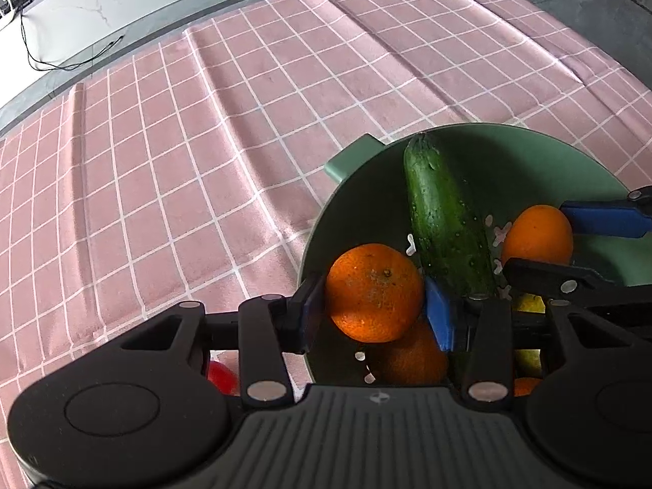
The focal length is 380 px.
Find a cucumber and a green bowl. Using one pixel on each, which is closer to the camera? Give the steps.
Cucumber: pixel (448, 232), depth ~ 18.1 cm
Green bowl: pixel (515, 168), depth ~ 22.3 cm
Depths: 18.1 < 22.3
Closer: cucumber
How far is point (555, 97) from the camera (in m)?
0.345
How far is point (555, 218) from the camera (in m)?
0.173
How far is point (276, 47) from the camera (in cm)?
38.0
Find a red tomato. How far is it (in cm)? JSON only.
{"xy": [221, 375], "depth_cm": 18.4}
